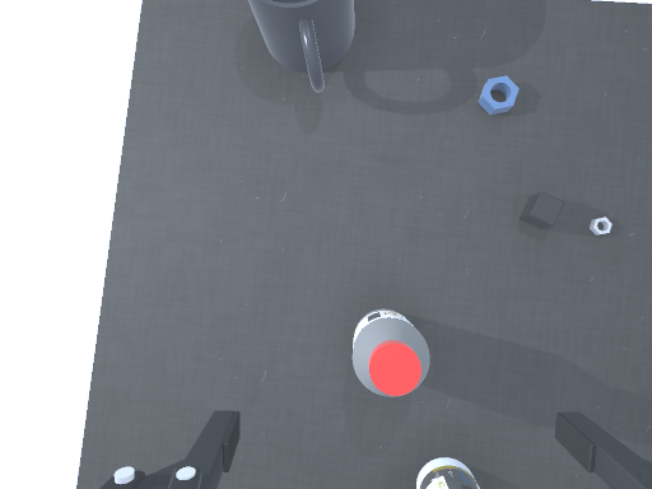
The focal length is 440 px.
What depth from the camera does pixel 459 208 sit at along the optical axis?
0.366 meters

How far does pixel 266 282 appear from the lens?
1.230 feet

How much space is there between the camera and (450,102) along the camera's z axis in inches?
14.65

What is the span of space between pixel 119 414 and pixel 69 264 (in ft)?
3.794

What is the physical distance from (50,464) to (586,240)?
1.570 m

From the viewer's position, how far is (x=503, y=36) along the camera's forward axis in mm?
372

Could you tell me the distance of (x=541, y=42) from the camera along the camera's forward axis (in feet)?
1.211

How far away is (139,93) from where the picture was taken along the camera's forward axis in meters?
0.394

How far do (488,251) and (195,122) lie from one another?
277mm

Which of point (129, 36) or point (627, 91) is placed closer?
point (627, 91)

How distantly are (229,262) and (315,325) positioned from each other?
0.299 ft

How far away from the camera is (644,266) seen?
35.2 cm

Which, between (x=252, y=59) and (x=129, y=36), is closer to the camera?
(x=252, y=59)

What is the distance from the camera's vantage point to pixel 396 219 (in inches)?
14.55

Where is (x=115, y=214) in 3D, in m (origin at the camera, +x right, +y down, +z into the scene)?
(-0.188, -0.027, 0.389)

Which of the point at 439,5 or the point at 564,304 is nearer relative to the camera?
the point at 564,304

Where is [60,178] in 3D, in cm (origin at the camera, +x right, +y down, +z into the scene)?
(-83.4, -20.6, 137.2)
